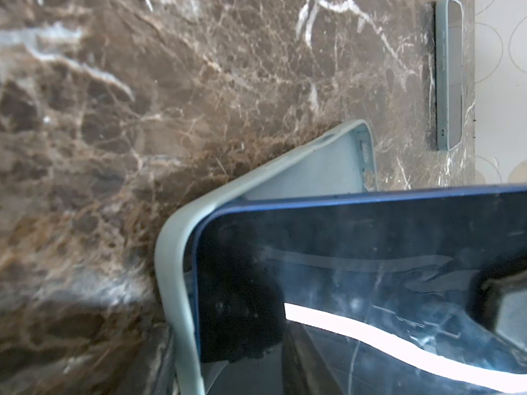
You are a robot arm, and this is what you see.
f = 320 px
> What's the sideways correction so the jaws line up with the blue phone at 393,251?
5.4 cm right
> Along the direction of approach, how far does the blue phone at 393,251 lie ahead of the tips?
1.8 cm
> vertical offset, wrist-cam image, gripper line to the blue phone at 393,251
1.6 cm up
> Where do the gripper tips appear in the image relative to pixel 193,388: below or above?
above
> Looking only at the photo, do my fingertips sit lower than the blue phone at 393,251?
yes
